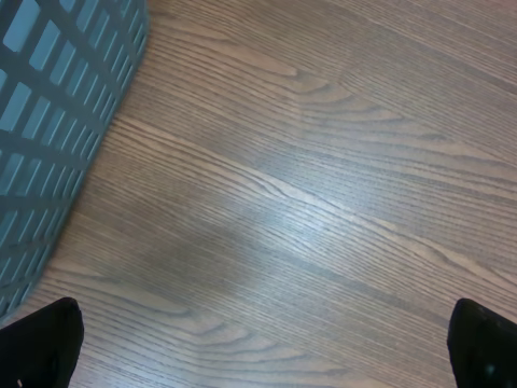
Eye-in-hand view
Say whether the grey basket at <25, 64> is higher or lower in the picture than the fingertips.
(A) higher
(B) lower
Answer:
A
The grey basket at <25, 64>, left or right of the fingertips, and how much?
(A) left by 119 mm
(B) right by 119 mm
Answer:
A
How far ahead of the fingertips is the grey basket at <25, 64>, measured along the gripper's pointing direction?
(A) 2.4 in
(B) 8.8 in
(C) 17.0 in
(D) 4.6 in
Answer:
D
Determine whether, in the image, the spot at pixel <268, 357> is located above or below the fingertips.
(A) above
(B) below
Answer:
B
